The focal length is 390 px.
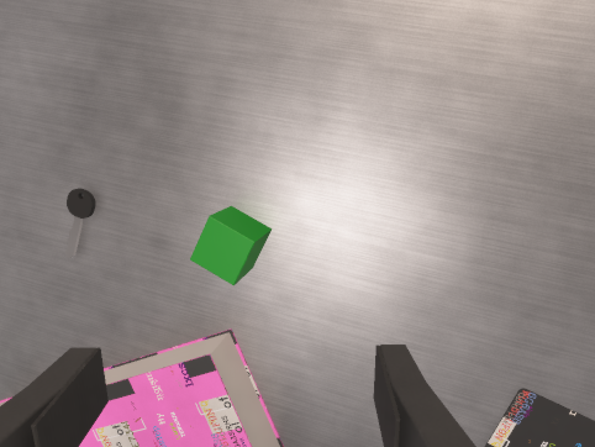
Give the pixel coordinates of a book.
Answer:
[180,427]

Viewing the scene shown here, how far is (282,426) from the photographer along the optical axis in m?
0.270

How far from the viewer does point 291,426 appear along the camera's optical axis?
268mm

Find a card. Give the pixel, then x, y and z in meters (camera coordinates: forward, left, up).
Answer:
[545, 446], at (0.224, -0.142, -0.126)

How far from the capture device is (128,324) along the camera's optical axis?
283mm

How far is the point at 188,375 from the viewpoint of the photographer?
24.1 centimetres

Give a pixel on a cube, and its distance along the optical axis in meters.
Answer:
(230, 245), 0.215 meters

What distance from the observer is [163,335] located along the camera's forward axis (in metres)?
0.278

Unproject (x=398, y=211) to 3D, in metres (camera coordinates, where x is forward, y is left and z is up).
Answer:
(0.215, -0.057, 0.007)

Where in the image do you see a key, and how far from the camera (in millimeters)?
[79,213], 268 millimeters

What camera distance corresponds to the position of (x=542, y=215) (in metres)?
0.196

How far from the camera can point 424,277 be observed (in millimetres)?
220

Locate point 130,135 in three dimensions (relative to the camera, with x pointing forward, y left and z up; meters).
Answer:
(0.248, 0.103, 0.056)

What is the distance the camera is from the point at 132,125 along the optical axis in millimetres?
246

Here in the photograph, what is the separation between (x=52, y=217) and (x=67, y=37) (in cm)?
11.8

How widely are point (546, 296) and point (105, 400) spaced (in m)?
0.210

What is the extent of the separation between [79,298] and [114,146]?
113 mm

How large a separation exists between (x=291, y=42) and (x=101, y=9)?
0.393 ft
